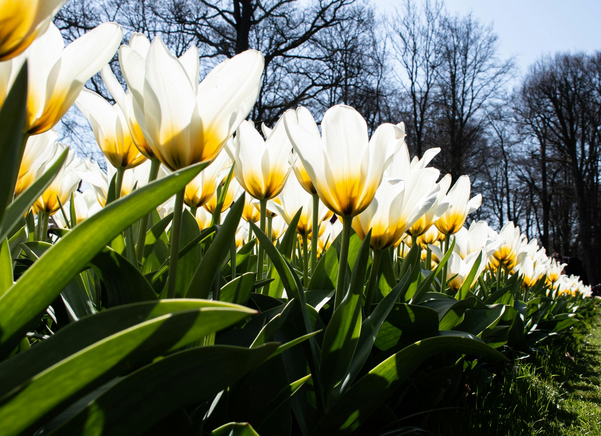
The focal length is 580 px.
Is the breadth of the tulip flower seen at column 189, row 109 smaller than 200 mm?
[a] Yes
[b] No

a

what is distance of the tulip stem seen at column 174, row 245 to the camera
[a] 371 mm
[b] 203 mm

a

